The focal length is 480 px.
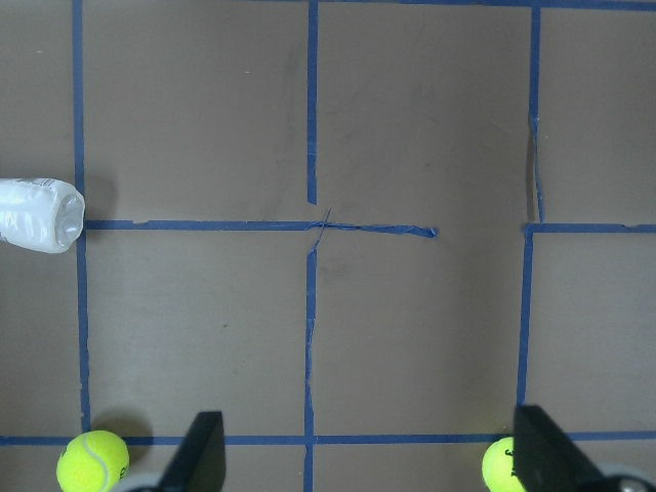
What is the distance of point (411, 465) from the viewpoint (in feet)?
1.782

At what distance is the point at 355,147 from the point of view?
19.94 inches

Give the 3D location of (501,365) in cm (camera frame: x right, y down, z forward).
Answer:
(19.4, 13.2, 53.5)

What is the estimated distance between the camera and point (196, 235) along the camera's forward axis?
51.0 cm

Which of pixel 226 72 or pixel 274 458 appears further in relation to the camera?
pixel 274 458

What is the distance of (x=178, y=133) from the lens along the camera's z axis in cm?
49.9

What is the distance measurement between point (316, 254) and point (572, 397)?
13.20 inches

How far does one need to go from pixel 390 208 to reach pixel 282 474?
1.059 feet

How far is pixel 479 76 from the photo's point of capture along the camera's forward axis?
0.504 meters

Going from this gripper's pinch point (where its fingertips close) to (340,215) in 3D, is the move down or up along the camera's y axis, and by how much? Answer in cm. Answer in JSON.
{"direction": "up", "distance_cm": 9.2}

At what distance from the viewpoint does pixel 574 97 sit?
1.673ft

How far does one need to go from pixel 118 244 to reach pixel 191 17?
0.813 feet

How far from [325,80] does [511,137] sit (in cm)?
20.9

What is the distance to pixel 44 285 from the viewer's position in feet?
1.670

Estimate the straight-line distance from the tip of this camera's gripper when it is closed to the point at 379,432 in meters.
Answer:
0.409

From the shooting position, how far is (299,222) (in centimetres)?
51.2

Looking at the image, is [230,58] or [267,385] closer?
[230,58]

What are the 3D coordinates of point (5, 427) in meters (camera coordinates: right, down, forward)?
(-0.358, 0.199, 0.522)

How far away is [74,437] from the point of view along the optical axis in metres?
0.526

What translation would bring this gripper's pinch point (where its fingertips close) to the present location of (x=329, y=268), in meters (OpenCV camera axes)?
(-0.012, -0.036, 0.358)

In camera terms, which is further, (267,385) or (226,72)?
(267,385)

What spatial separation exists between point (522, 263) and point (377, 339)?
7.09 inches

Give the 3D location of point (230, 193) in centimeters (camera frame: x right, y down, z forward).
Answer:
(-10.6, -5.8, 50.6)

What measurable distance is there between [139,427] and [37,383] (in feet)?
0.396

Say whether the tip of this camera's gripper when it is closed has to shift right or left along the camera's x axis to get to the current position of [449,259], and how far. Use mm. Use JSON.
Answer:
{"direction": "right", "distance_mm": 119}
